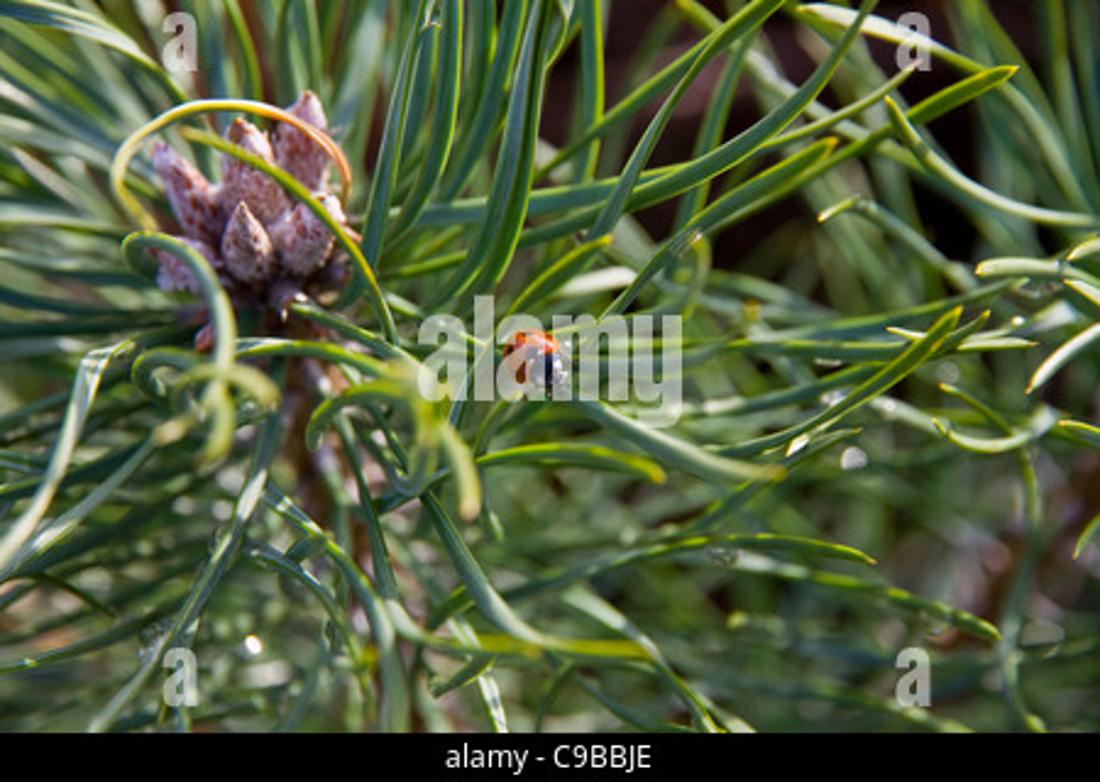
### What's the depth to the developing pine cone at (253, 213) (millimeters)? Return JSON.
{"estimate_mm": 150}

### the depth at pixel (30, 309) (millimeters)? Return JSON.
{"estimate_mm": 158}

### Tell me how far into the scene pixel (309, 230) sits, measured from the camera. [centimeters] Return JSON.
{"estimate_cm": 14.6}

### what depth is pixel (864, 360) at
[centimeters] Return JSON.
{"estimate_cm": 14.5}

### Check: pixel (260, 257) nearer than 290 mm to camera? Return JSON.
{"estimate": true}

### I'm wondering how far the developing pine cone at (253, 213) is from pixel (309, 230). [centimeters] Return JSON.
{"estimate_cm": 0.7}

